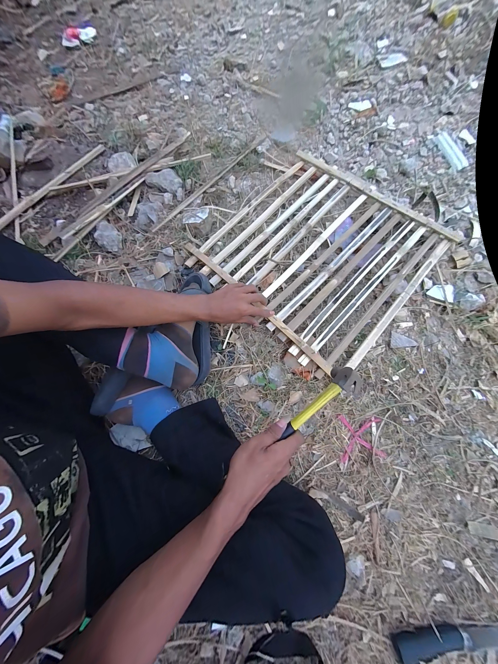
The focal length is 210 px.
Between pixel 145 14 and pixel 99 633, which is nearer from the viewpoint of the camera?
pixel 99 633

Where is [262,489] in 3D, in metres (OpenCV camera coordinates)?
(0.018, 0.207, 0.276)

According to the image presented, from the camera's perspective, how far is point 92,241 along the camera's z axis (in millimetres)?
617

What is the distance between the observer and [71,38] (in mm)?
896

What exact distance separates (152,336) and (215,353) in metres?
0.146

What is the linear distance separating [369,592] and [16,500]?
1.744 feet

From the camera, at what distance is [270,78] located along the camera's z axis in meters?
0.812

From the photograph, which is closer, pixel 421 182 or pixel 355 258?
pixel 355 258

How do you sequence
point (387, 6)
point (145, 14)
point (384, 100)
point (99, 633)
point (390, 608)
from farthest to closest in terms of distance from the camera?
point (145, 14)
point (387, 6)
point (384, 100)
point (390, 608)
point (99, 633)

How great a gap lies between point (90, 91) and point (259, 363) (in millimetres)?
1243

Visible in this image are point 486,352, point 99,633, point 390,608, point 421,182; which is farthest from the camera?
point 421,182

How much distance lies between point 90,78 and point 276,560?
1.582 meters

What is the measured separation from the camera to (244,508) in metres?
0.263

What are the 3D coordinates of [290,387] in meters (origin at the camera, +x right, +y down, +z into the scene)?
(0.091, 0.121, 0.456)

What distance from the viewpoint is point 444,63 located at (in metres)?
0.712

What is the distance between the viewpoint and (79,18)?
1.010 meters

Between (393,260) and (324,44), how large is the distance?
0.992m

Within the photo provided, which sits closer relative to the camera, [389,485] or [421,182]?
[389,485]

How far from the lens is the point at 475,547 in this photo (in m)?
0.373

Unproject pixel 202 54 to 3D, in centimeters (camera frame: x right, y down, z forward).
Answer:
(-19.2, -114.2, 86.4)

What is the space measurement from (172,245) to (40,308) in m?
0.388

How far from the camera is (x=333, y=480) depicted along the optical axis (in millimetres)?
404

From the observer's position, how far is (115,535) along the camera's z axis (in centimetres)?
32.3
